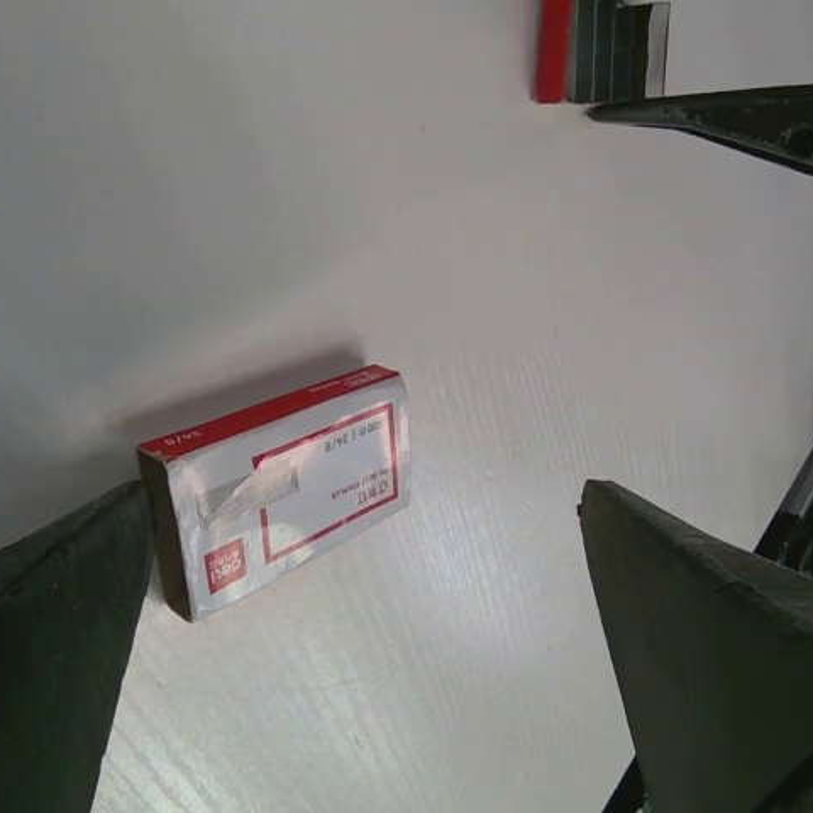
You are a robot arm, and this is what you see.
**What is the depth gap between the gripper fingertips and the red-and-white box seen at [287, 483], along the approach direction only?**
12 millimetres

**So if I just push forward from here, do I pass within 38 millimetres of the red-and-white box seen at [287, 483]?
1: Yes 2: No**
1

